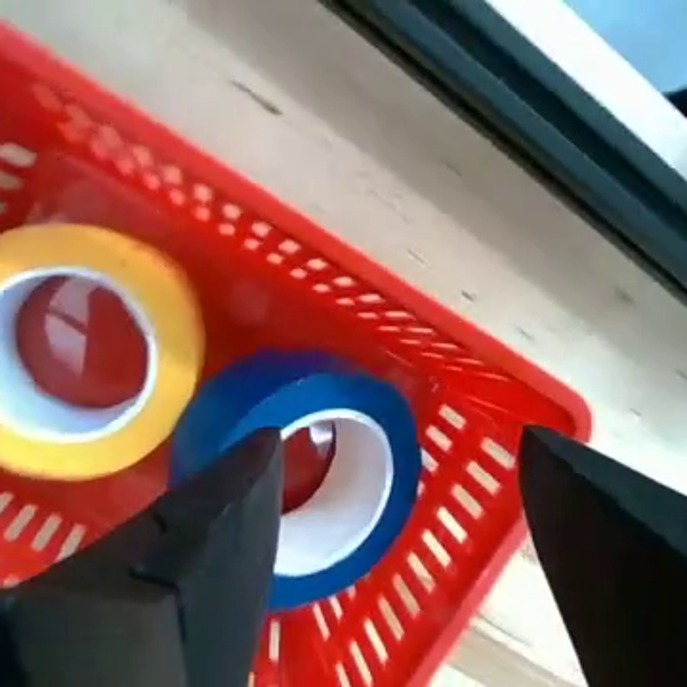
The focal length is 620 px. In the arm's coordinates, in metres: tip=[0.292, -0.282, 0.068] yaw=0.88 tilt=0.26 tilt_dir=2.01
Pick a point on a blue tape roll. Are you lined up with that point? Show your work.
Blue tape roll: pixel (287, 390)
Where the gripper would land: (370, 397)
Gap right in the picture ≈ -0.020 m
Gap up in the picture ≈ 0.004 m
Picture right, in the arm's axes = (cos(yaw), sin(yaw)) = (cos(0.88), sin(0.88)) = (0.637, 0.771)
Picture up, in the arm's axes = (-sin(yaw), cos(yaw)) = (-0.771, 0.637)
Move = gap right * picture right + gap up * picture up = -0.020 * (0.637, 0.771) + 0.004 * (-0.771, 0.637) = (-0.016, -0.013) m
Goal = tip + move = (0.292, -0.282) + (-0.016, -0.013) = (0.276, -0.295) m
Distance to move = sqrt((-0.016)^2 + (-0.013)^2) = 0.021 m
Lined up (within 0.02 m)? 0.021 >= 0.02, so no
